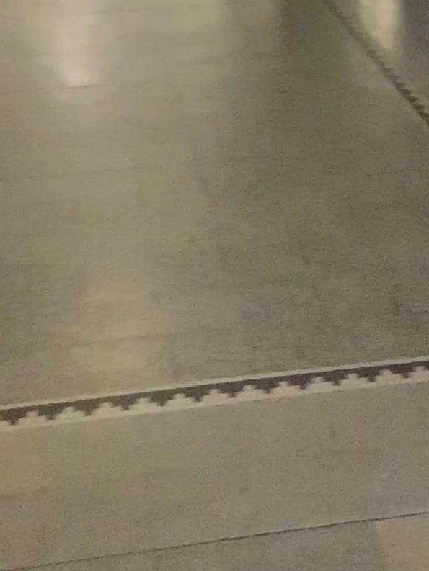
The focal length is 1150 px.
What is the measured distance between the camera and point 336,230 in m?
3.26

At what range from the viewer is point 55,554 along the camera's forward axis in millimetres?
2190

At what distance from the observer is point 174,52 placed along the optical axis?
4.62m

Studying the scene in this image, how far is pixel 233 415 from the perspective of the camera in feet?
8.34

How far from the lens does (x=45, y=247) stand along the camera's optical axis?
3.21 m

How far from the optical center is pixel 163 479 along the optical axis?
7.75ft

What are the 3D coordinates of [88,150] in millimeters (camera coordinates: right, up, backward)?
(-417, 444, -3783)

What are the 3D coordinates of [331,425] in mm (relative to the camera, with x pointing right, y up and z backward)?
(247, -292, -2498)

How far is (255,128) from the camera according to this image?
3.91 meters

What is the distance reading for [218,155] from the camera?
372 cm

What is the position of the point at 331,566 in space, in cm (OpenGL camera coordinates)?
(21, -50, -215)

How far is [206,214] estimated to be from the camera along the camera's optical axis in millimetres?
3361
